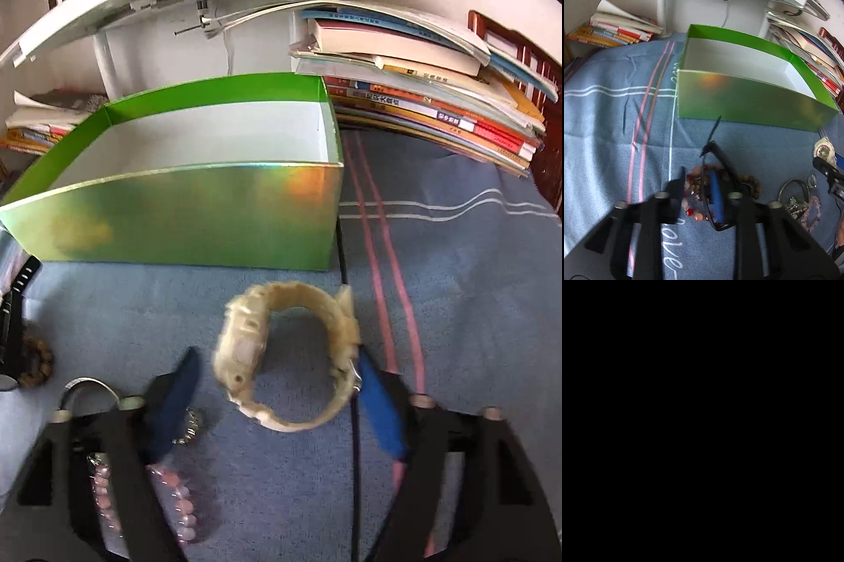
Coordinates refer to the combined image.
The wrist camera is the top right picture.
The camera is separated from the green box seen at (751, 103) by 14.1 cm.
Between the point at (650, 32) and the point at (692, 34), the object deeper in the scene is the point at (650, 32).
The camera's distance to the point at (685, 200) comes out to 12.1 cm.
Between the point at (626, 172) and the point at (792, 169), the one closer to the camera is the point at (626, 172).
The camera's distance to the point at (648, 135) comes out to 15.0 cm.
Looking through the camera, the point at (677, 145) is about 15.0 cm away.
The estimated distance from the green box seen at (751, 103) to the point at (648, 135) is 12.7 cm.
